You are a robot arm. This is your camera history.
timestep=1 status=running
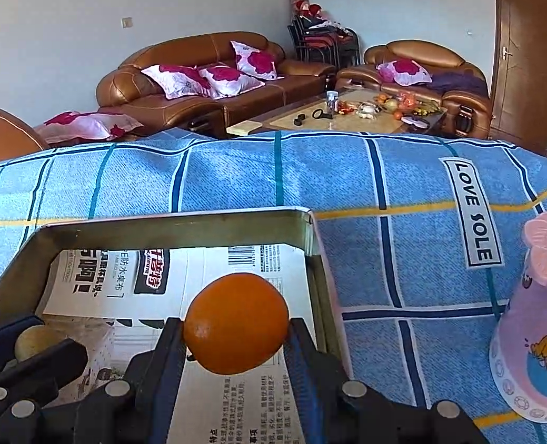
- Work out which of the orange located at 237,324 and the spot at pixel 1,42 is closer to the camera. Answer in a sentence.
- The orange located at 237,324 is in front.
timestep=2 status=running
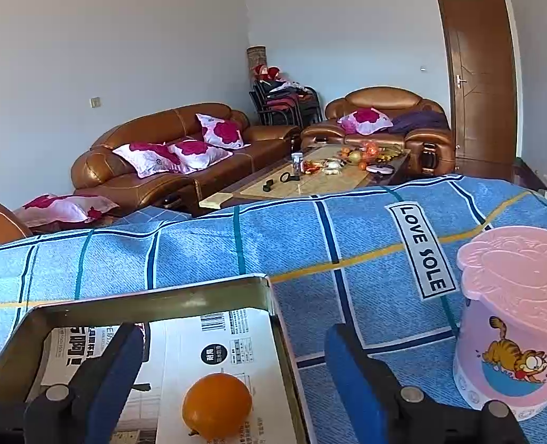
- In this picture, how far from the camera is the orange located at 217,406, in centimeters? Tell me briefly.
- Maybe 14 centimetres.
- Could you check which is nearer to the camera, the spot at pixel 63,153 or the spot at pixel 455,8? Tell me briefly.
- the spot at pixel 63,153
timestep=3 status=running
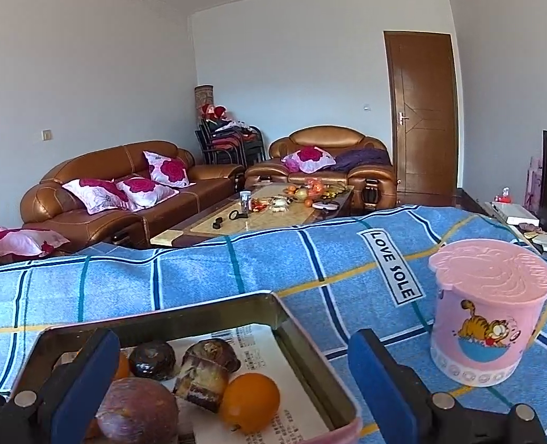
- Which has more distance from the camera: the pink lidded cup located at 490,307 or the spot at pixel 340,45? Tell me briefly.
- Looks like the spot at pixel 340,45.
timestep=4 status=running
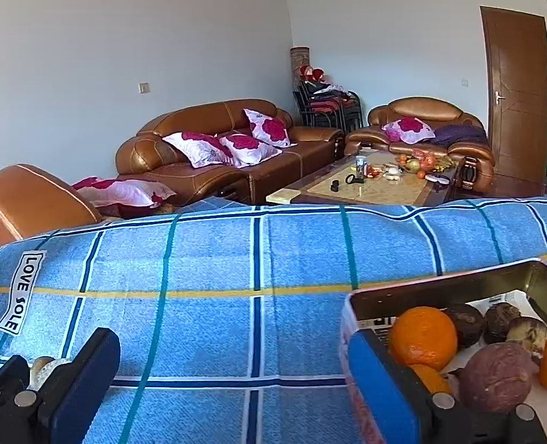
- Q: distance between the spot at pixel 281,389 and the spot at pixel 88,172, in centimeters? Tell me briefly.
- 236 centimetres
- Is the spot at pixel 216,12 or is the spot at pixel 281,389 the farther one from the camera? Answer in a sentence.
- The spot at pixel 216,12 is the more distant one.
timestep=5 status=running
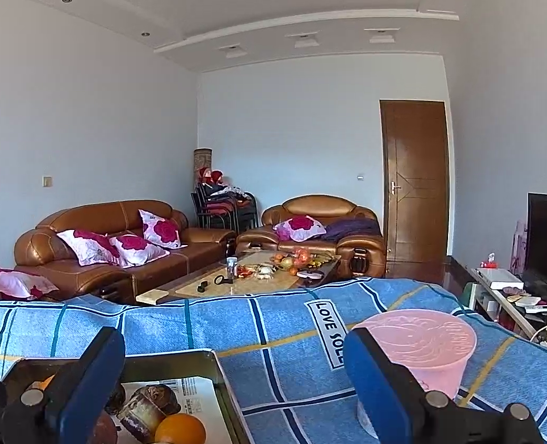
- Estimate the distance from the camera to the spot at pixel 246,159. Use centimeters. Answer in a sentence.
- The spot at pixel 246,159 sits about 438 centimetres away.
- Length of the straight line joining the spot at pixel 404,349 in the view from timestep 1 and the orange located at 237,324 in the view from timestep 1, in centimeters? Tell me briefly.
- Roughly 12 centimetres in a straight line.
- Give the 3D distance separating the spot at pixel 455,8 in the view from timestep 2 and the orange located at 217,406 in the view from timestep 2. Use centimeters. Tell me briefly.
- 434 centimetres
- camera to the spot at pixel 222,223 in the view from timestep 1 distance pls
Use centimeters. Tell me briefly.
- 21 centimetres or so.
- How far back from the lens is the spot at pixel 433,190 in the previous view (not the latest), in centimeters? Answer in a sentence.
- The spot at pixel 433,190 in the previous view (not the latest) sits about 149 centimetres away.
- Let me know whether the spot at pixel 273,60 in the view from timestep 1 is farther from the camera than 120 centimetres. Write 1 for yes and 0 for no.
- 1
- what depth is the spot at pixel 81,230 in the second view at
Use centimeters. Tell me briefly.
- Close to 30 centimetres.
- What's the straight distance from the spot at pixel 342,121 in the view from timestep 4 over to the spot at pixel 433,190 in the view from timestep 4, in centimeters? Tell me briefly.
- Straight line: 231 centimetres.
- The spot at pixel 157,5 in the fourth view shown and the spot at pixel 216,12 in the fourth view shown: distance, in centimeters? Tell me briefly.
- Straight line: 76 centimetres.
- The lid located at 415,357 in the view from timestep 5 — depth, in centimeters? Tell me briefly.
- Somewhere near 19 centimetres.
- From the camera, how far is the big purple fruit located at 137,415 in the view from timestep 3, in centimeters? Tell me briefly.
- 14 centimetres.
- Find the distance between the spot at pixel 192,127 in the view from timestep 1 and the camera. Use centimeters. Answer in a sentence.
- Its depth is about 182 centimetres.
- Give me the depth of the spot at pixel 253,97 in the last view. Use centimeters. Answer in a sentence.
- I'd say 431 centimetres.
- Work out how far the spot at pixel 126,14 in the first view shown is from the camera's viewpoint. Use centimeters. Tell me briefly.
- Somewhere near 202 centimetres.
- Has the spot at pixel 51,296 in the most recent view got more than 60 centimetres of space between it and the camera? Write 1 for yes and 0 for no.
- 1
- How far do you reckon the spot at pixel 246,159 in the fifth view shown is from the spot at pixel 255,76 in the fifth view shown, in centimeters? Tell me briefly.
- Roughly 123 centimetres in a straight line.
